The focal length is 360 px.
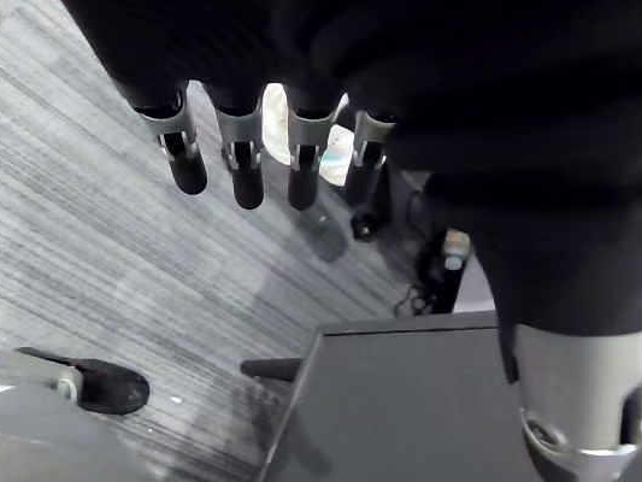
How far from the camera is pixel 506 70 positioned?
0.141 feet

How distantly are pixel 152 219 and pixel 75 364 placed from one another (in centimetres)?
25.2

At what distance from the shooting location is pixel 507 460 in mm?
217

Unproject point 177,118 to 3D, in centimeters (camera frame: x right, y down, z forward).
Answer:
(-4.6, -3.9, 11.9)

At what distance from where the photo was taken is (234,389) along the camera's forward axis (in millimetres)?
675

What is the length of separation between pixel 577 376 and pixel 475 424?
0.23 m

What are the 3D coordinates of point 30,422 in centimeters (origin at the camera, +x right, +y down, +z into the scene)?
(-15.3, 9.6, 18.8)

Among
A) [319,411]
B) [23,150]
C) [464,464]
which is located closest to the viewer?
[464,464]

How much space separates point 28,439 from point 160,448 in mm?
518

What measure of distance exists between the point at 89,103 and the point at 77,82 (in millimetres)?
37

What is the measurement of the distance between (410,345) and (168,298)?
0.46 m

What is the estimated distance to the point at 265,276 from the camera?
73.6 cm

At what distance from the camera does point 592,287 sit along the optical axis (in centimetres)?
4.7

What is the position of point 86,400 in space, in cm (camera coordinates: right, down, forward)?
(-33.6, 22.9, 51.4)

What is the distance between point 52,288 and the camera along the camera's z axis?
0.56m

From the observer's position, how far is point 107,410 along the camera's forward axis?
1.767 ft

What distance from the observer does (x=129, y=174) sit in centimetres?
63.2

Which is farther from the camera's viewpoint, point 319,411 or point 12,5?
point 12,5

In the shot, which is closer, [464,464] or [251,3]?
[251,3]

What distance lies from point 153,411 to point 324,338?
36.1 cm

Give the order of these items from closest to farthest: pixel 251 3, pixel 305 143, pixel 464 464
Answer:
pixel 251 3
pixel 305 143
pixel 464 464

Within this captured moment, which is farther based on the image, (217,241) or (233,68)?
(217,241)

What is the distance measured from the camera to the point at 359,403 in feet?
1.12
